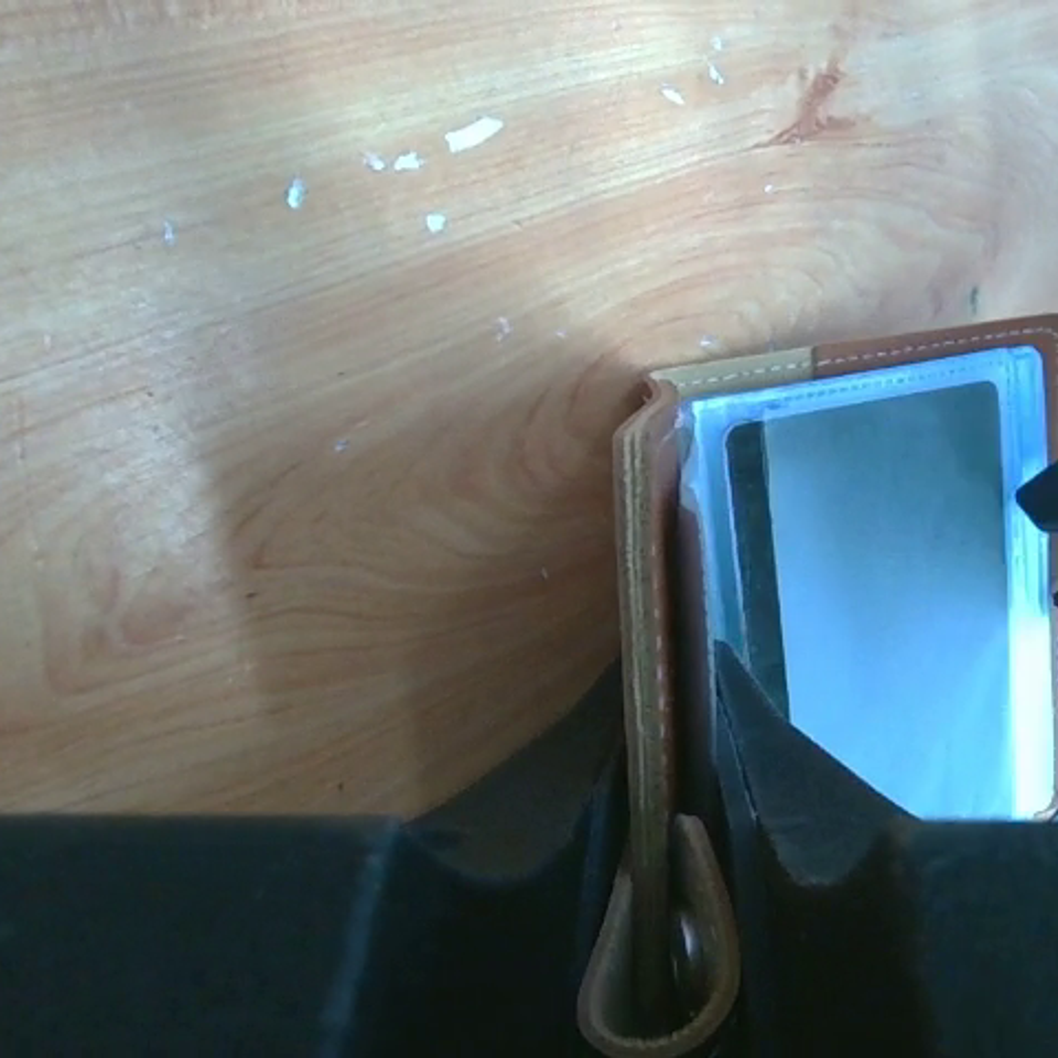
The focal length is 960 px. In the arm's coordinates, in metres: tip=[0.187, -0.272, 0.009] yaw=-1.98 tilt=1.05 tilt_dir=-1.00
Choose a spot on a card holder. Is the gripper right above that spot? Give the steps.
Card holder: at (827, 463)
Spot straight below the gripper: (643, 652)
Offset right in the image ≈ 0.027 m
Offset up in the image ≈ 0.030 m
Image right, in the arm's axes = (cos(yaw), sin(yaw)) = (cos(-1.98), sin(-1.98)) = (-0.398, -0.917)
Image up, in the arm's axes = (-sin(yaw), cos(yaw)) = (0.917, -0.398)
Move = offset right × image right + offset up × image up = 0.027 × (-0.398, -0.917) + 0.030 × (0.917, -0.398) = (0.017, -0.037) m
Target = tip + move = (0.187, -0.272) + (0.017, -0.037) = (0.204, -0.309) m
Distance to move = √(0.017² + (-0.037)²) = 0.041 m
Lined up (within 0.02 m)? 0.041 ≥ 0.02, so no
